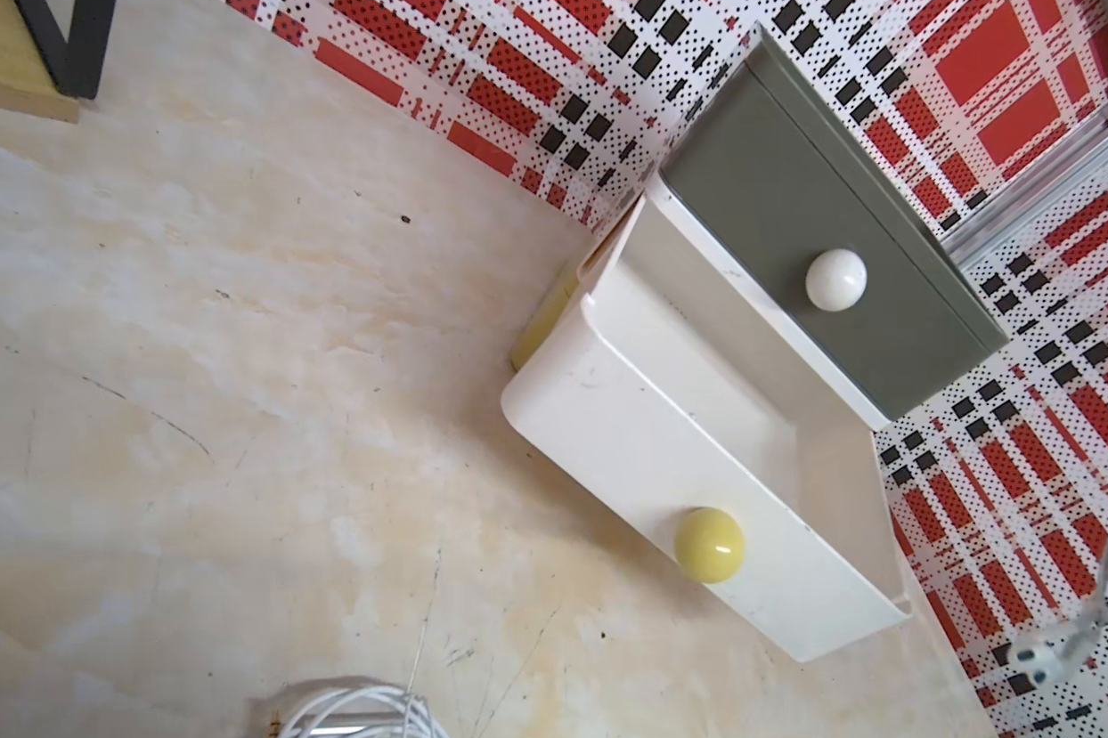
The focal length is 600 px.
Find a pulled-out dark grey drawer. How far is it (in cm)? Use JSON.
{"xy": [770, 172], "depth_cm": 29.4}
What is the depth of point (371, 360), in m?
0.316
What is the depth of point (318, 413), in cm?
27.7
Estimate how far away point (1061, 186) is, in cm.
69.6
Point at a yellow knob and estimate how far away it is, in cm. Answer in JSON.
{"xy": [711, 536], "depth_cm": 23.6}
